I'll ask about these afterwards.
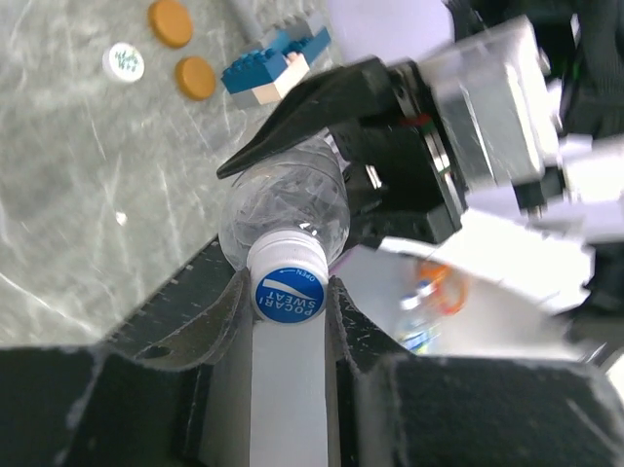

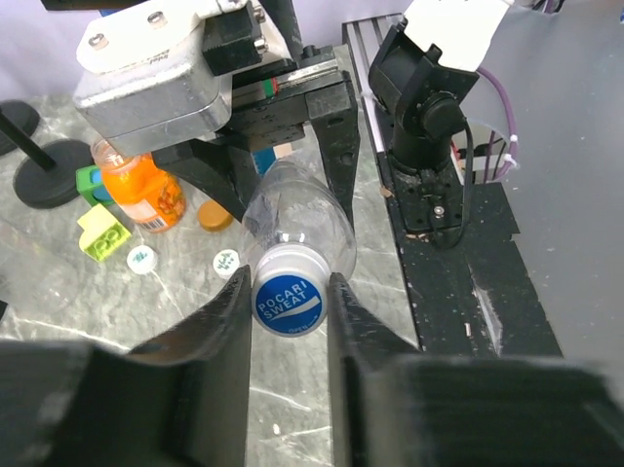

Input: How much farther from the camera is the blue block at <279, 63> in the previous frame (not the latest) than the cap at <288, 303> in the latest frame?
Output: 24.2 cm
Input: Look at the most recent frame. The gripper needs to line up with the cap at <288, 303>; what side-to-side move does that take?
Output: 0.2 cm to the left
